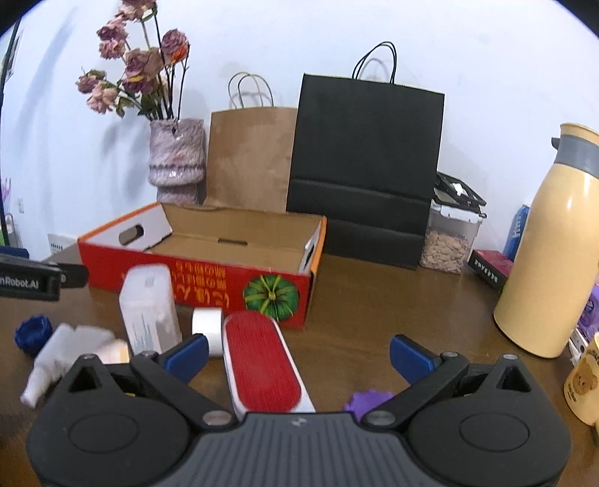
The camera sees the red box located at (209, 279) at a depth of 0.281 meters.
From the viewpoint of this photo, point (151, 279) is 0.208 meters away.
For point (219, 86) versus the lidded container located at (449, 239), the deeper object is point (219, 86).
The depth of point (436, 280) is 0.452 meters.
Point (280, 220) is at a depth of 0.479 meters.
